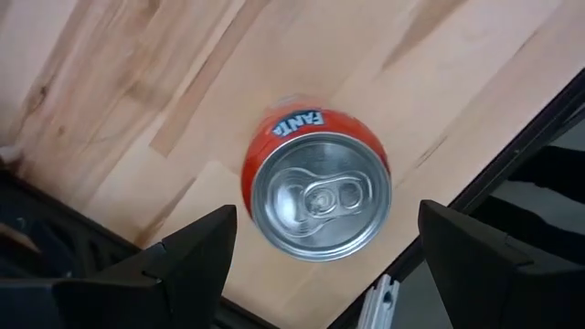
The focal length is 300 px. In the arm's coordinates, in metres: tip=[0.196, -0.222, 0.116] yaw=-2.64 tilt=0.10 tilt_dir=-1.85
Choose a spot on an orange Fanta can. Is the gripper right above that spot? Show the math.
Orange Fanta can: at (316, 186)
Where the gripper would land: (319, 213)
Error right in the picture: about -0.001 m
Error up in the picture: about 0.010 m
Picture right, in the arm's axes = (cos(yaw), sin(yaw)) = (cos(-2.64), sin(-2.64)) = (-0.877, -0.481)
Picture up, in the arm's axes = (-sin(yaw), cos(yaw)) = (0.481, -0.877)
Move = error right * picture right + error up * picture up = -0.001 * (-0.877, -0.481) + 0.010 * (0.481, -0.877) = (0.006, -0.008) m
New position = tip + move = (0.196, -0.222) + (0.006, -0.008) = (0.202, -0.230) m
Distance to move = sqrt(0.006^2 + (-0.008)^2) = 0.010 m
Lined up (within 0.02 m)? 0.010 < 0.02, so yes
